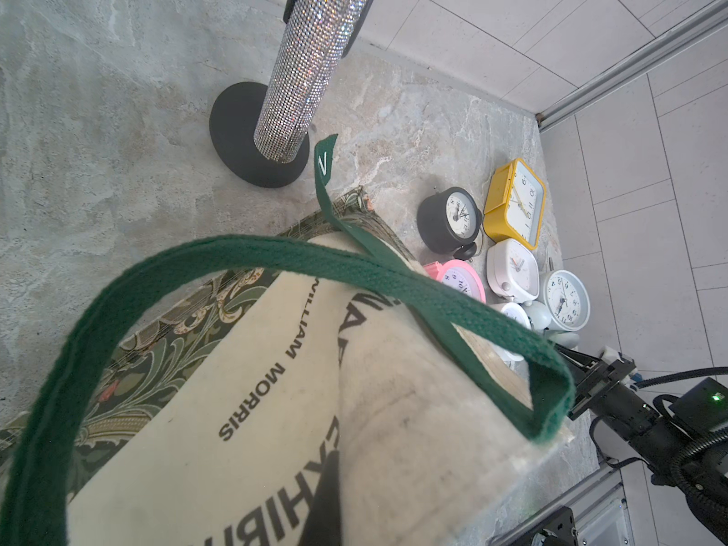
### Quick check: how far is the point at (632, 271) from the point at (700, 55), in mm?
353

### Along the optical axis, what's the offset from the point at (77, 260) to the point at (540, 255), in mm?
411

### Which is the more faraway one, the point at (0, 53) or the point at (700, 55)?
point at (700, 55)

### How far is the point at (540, 255) away from the point at (0, 53), in mm?
793

### Judging from the image, how far is the point at (77, 260) from the point at (480, 114), in mm?
653

